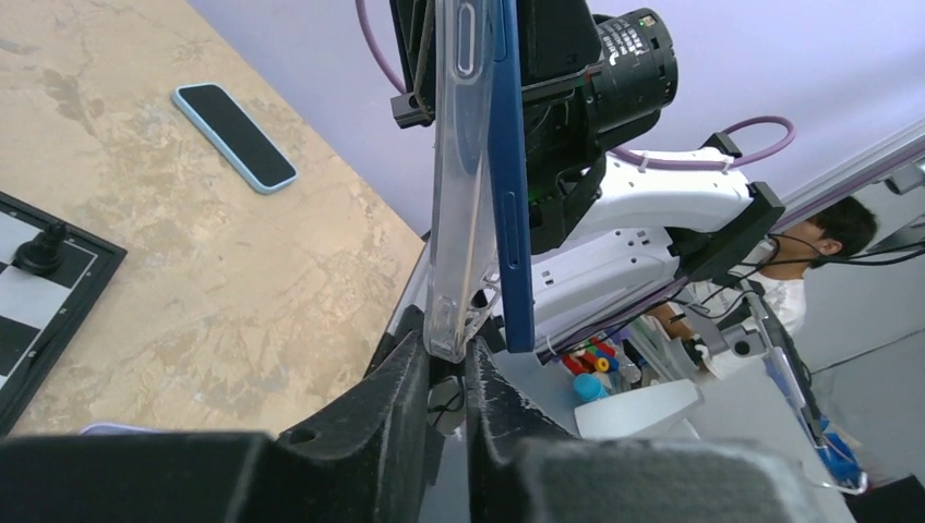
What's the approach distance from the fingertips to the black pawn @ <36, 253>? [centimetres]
13.3 centimetres

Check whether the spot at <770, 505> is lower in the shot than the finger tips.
yes

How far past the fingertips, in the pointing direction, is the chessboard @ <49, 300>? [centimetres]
11.1 centimetres

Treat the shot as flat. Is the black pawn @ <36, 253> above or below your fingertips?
above

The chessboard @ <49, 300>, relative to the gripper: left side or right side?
left

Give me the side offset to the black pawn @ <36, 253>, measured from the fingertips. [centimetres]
28.2 centimetres left

